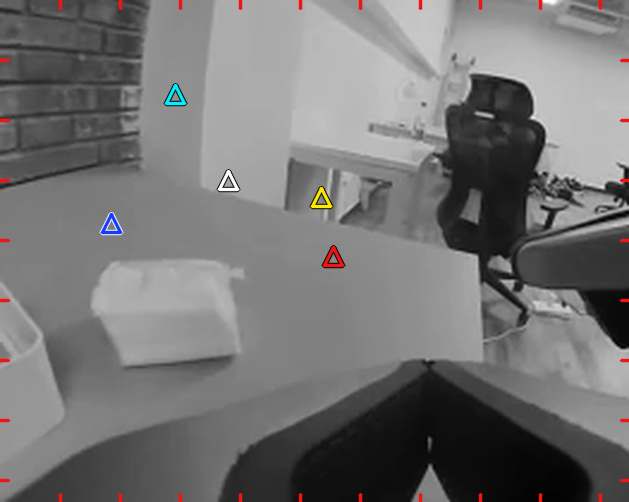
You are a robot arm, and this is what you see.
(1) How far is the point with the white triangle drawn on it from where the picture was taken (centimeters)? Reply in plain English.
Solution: About 92.2 centimetres from the camera.
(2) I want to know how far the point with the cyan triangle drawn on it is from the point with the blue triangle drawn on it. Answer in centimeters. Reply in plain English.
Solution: Around 38.0 centimetres.
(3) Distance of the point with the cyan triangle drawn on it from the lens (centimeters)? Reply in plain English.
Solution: Its depth is about 77.5 centimetres.
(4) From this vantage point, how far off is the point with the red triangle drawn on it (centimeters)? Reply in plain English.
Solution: The point with the red triangle drawn on it sits about 52.5 centimetres away.
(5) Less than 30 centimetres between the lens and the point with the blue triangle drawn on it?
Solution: nope
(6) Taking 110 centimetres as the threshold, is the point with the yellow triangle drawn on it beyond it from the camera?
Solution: yep
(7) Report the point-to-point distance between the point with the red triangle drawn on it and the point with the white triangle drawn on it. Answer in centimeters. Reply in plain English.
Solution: Around 50.0 centimetres.
